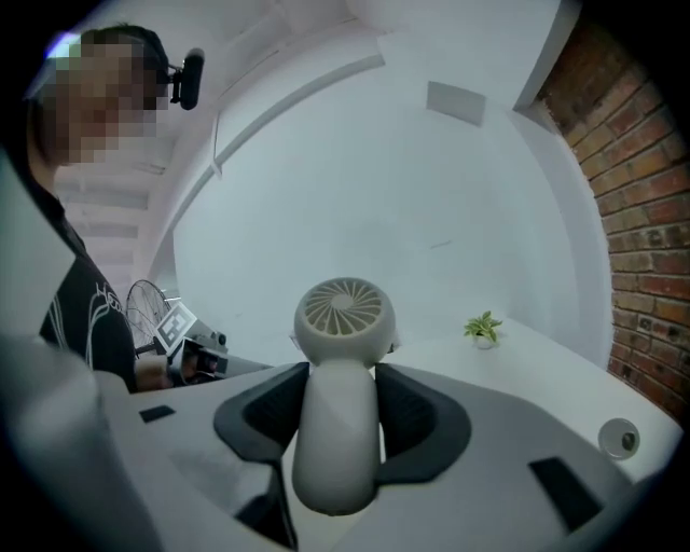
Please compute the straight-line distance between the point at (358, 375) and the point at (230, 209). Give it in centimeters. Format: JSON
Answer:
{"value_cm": 109.4}
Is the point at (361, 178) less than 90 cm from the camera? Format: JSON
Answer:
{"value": true}
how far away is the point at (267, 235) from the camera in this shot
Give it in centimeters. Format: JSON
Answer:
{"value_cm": 70.8}
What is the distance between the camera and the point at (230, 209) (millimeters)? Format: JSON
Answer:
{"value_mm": 803}
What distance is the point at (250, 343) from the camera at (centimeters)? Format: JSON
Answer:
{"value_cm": 79.5}
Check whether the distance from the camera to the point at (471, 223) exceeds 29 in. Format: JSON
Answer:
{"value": false}
